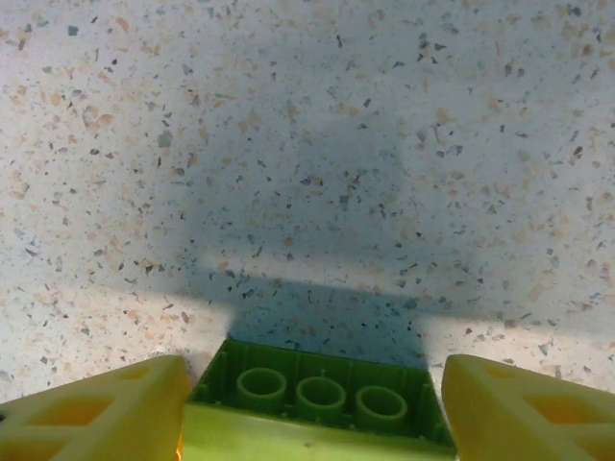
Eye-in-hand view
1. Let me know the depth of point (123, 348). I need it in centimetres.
12.2 cm
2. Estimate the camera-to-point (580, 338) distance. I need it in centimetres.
10.7 cm
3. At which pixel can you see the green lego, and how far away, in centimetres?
(317, 394), 9.6 cm
